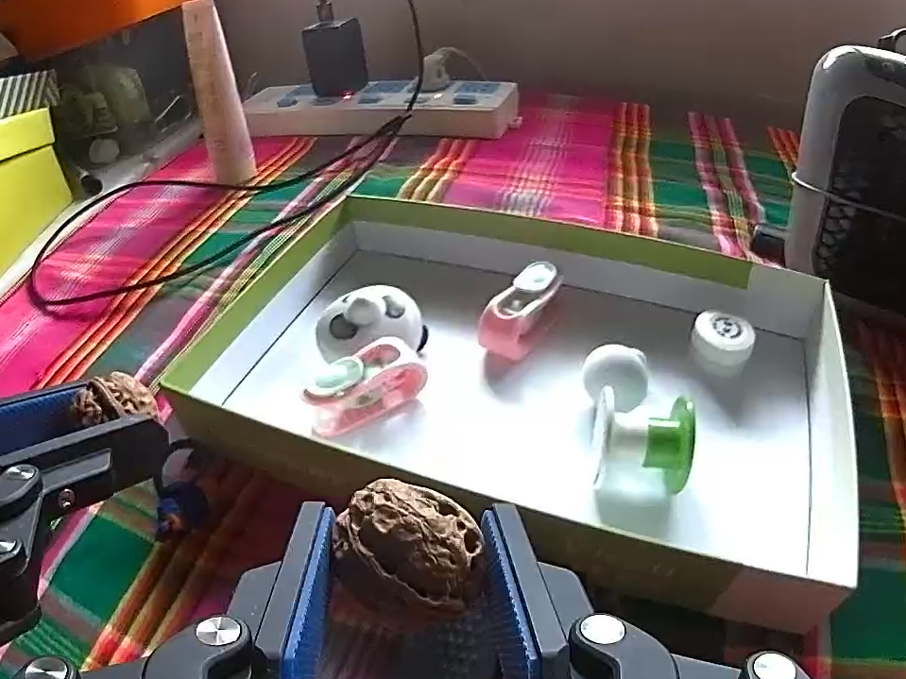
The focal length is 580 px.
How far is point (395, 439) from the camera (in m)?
0.217
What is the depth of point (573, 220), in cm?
30.8
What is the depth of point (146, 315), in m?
0.303
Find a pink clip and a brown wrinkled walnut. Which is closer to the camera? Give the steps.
Pink clip: at (513, 317), depth ≈ 22.5 cm
Brown wrinkled walnut: at (408, 551), depth ≈ 10.3 cm
Compare the depths: 10.3 < 22.5
Closer to the camera: brown wrinkled walnut
